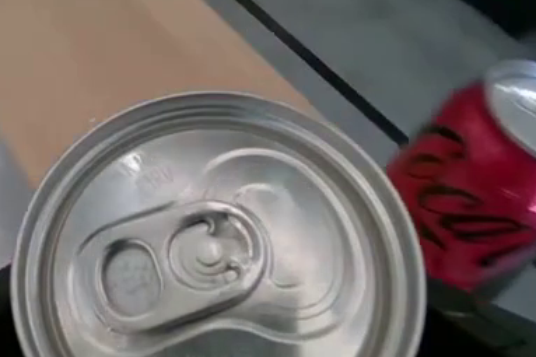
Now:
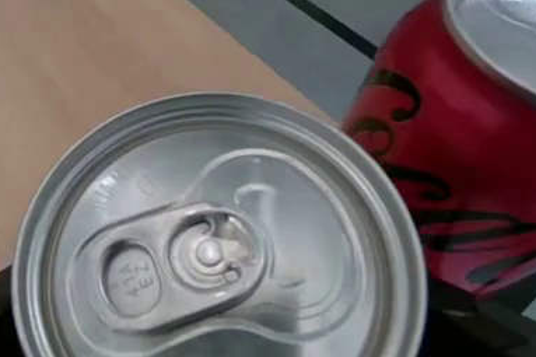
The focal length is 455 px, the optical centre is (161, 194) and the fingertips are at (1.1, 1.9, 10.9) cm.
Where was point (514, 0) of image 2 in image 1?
[525, 96]
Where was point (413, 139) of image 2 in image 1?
[455, 168]
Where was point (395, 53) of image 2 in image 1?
[448, 115]
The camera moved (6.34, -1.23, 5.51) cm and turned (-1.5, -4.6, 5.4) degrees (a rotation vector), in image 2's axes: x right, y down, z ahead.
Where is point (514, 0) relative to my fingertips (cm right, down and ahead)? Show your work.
Match in image 1: (525, 96)
Lens distortion: small
Corrected for the turn = (525, 96) rotated by (1.5, 4.6, -5.4) degrees = (579, 38)
Shift in x = 579 − 514 = 65 px
Pixels from centre = 579 − 161 = 418 px
Depth = (focal length × move right − pixels from centre × move ahead) ÷ shift = (455 × 6.34 − 418 × 5.51) ÷ 65 = (2884.7 − 2303.18) ÷ 65 = 581.52 ÷ 65 = 8.9 cm
Right of the camera = (x − centre x) × depth ÷ focal length = (514 − 161) × 8.9 ÷ 455 = 6.9 cm
Down from the camera = (y − centre y) × depth ÷ focal length = (0 − 194) × 8.9 ÷ 455 = -3.8 cm
Offset = (right, down, depth) − fingertips = (6.9, -3.8, 8.9) − (1.1, 1.9, 10.9) = (5.8, -5.7, -2.0) cm
Between the fingers? no
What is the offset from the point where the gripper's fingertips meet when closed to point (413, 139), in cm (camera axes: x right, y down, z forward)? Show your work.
Match in image 1: (455, 168)
Lens distortion: small
Corrected for the turn = (455, 168) rotated by (1.5, 4.6, -5.4) degrees = (506, 123)
Shift in x = 506 − 413 = 93 px
Pixels from centre = 506 − 161 = 345 px
Depth = (focal length × move right − pixels from centre × move ahead) ÷ shift = (455 × 6.34 − 345 × 5.51) ÷ 93 = (2884.7 − 1900.95) ÷ 93 = 983.75 ÷ 93 = 10.6 cm
Right of the camera = (x − centre x) × depth ÷ focal length = (413 − 161) × 10.6 ÷ 455 = 5.9 cm
Down from the camera = (y − centre y) × depth ÷ focal length = (139 − 194) × 10.6 ÷ 455 = -1.3 cm
Offset = (right, down, depth) − fingertips = (5.9, -1.3, 10.6) − (1.1, 1.9, 10.9) = (4.8, -3.2, -0.3) cm
Between the fingers? no
